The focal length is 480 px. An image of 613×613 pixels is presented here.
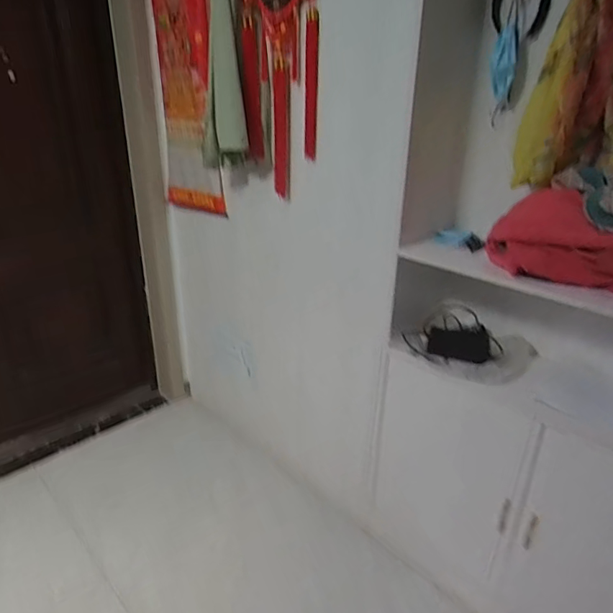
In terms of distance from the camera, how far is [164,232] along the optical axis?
2.28 metres

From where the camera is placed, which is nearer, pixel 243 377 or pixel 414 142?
pixel 414 142

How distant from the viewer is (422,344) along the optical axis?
1525mm

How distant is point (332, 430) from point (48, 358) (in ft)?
4.67

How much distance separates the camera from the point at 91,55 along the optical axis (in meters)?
1.95

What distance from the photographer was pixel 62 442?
227.7 centimetres

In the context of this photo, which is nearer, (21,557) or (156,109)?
(21,557)

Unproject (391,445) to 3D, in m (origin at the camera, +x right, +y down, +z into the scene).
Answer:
(0.296, 0.484, 1.674)

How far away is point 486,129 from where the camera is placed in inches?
54.36

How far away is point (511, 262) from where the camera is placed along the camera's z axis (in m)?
1.18

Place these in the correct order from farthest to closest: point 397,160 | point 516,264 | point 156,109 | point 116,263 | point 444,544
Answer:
1. point 116,263
2. point 156,109
3. point 444,544
4. point 397,160
5. point 516,264

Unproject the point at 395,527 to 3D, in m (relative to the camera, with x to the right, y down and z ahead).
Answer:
(0.317, 0.787, 1.719)

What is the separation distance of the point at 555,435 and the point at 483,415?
0.775 feet

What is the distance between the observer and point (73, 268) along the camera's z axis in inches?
88.17

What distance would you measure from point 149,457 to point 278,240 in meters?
1.18

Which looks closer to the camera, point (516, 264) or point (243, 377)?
point (516, 264)

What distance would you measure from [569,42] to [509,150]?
27.2cm

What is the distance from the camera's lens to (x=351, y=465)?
1792 millimetres

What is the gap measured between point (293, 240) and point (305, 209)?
14.9 cm

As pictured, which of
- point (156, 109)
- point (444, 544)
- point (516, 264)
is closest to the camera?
point (516, 264)

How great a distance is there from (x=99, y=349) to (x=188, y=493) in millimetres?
869

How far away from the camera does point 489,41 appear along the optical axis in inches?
51.96

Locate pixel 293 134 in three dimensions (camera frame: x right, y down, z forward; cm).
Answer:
(-4.2, -54.8, 153.7)
